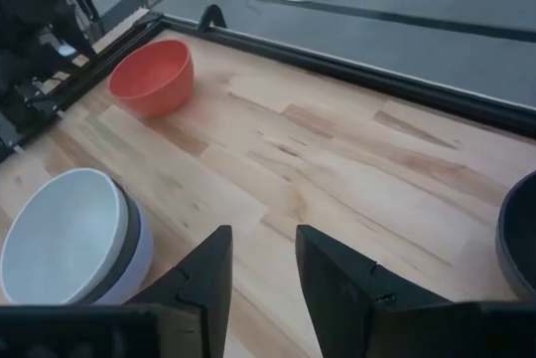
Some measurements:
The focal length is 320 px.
Prompt: Along the approach vector, what's the offset from the TCP to the black bowl @ column 524, row 215?
Response: 0.137 m

Prompt: How far is the black bowl @ column 524, row 215 laterally from where the fingertips are?
Response: Right 0.224 m

Prompt: Along the approach vector, what's the offset from the TCP to the top white bowl @ column 67, row 232?
Response: 0.211 m

Prompt: Operator check: the top white bowl @ column 67, row 232 left or right of TCP?
Response: Left

